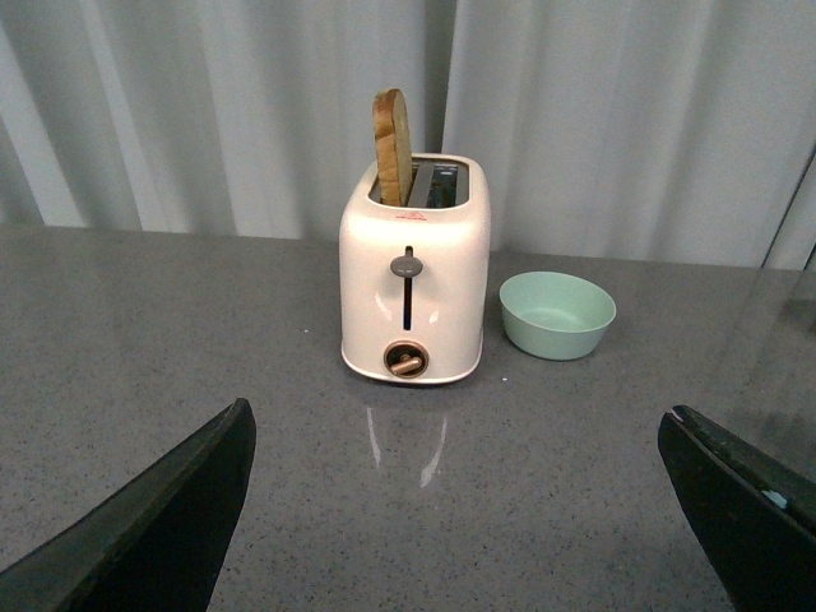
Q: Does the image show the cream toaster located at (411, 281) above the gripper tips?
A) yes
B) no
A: A) yes
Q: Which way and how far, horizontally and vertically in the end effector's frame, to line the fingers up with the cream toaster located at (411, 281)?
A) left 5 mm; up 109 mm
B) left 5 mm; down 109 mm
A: B) left 5 mm; down 109 mm
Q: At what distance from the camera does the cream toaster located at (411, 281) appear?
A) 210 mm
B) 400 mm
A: B) 400 mm
